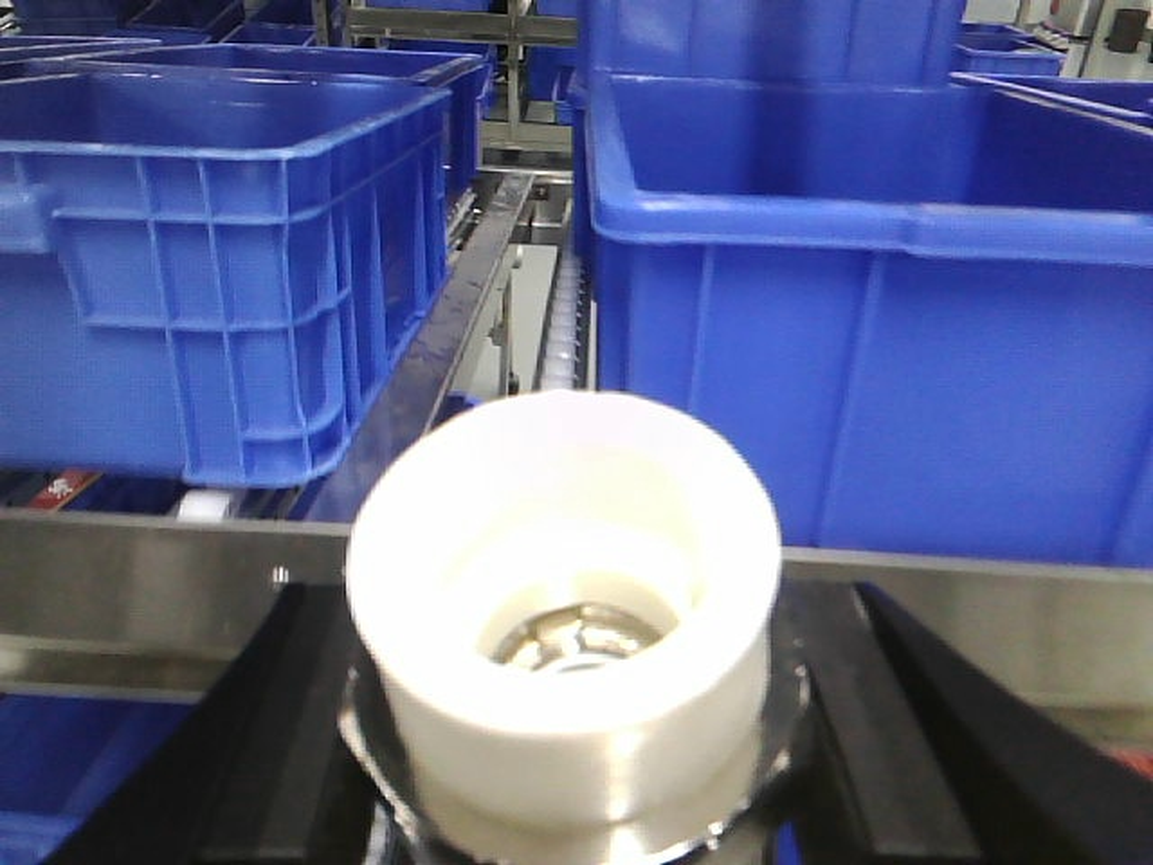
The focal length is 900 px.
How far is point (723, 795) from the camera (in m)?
0.09
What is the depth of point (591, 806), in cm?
8.2
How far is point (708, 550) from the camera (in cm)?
9.6
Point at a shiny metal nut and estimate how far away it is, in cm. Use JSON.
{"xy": [577, 638], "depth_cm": 10.0}
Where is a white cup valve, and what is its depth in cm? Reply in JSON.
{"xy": [562, 543], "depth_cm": 10.8}
